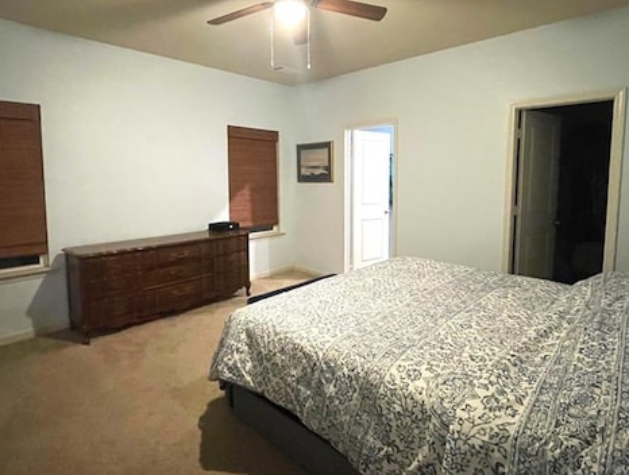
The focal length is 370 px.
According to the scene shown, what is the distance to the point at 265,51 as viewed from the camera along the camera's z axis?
11.6 ft

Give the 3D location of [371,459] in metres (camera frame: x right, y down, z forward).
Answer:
(0.21, 0.79, 1.37)

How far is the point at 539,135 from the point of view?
3.32 m

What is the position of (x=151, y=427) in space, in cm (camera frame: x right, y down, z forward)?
(-90, 105, 216)

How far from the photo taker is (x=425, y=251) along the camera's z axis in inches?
151

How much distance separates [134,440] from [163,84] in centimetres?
320

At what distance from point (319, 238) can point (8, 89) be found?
3.38m

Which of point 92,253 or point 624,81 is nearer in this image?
point 624,81

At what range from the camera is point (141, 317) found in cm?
345

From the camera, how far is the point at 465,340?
1.55 meters

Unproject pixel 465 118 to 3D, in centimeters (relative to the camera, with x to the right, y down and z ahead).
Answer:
(143, -114, 338)

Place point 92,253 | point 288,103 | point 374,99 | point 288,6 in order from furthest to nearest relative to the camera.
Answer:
point 288,103, point 374,99, point 92,253, point 288,6

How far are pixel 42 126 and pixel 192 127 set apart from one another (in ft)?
4.36

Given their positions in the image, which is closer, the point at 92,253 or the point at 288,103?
the point at 92,253

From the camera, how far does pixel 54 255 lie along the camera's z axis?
331 centimetres

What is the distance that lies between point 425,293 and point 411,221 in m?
1.81

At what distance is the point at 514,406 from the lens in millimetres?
1102

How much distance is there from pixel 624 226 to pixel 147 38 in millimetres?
4171

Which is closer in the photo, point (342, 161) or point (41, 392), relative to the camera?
point (41, 392)

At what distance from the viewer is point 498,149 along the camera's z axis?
321 cm

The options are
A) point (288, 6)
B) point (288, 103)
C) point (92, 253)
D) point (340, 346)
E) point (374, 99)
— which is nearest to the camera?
point (340, 346)

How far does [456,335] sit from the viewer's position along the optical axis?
1610mm

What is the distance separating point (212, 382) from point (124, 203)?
6.74ft
